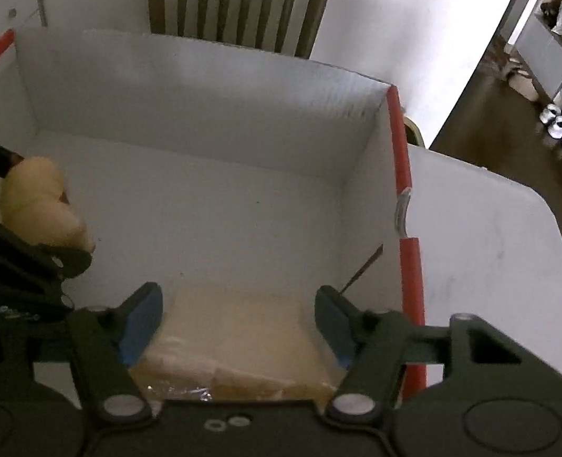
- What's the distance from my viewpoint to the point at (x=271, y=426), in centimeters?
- 5.5 centimeters or so.
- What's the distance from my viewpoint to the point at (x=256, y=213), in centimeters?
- 29.2 centimeters or so.
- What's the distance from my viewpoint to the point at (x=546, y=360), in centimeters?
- 27.1 centimeters or so.
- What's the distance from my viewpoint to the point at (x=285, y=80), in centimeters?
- 24.1 centimeters or so.
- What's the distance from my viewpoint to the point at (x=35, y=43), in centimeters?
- 21.7 centimeters or so.
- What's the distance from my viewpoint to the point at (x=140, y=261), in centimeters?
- 25.2 centimeters or so.
